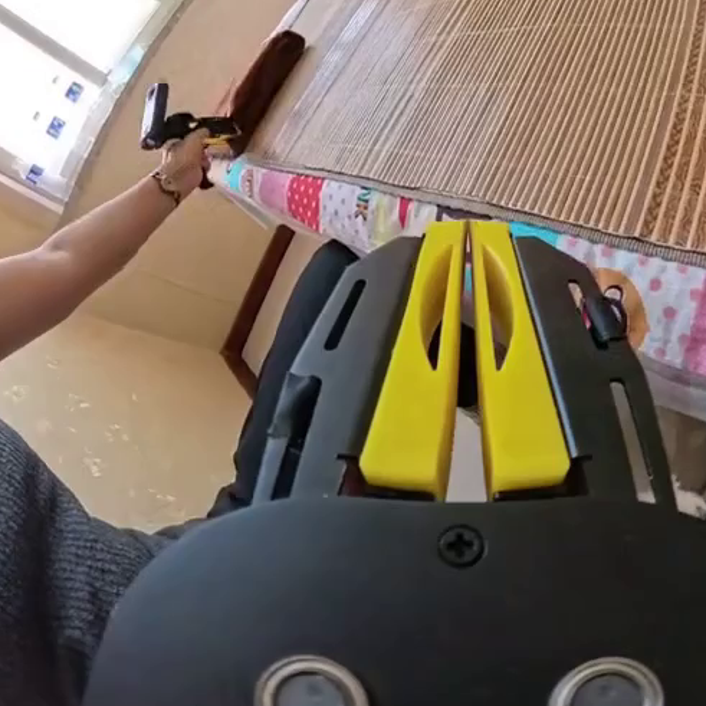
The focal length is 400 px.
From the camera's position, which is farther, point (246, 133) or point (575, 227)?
point (246, 133)

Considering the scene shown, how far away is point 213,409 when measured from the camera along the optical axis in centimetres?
132.8

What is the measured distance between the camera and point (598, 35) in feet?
0.798

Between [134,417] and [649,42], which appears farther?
[134,417]

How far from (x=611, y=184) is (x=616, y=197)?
0.013m

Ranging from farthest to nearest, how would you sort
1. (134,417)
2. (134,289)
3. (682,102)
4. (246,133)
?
1. (134,289)
2. (134,417)
3. (246,133)
4. (682,102)

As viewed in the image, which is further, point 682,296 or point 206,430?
point 206,430

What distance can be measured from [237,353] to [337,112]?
1.401 m

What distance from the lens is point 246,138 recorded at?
2.490ft

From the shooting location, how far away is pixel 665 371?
228 mm

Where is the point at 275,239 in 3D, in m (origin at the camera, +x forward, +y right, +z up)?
(1.646, -0.335, 0.454)

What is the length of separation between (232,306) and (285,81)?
1079 millimetres

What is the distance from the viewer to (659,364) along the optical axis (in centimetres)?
22.3

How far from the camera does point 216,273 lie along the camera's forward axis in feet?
5.214

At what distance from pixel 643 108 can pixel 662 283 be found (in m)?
0.150

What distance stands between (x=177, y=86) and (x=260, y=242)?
0.687 meters

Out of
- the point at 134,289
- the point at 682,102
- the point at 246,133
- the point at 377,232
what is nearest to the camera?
the point at 682,102

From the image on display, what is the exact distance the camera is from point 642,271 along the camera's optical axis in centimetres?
21.1

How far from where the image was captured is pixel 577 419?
0.212ft

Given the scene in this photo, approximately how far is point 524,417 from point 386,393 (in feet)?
0.084

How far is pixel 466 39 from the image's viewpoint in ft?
1.212

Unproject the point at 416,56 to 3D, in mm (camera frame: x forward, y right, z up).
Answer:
(430, 68, 386)

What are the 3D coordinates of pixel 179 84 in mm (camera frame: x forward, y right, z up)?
(1222, -704, 912)
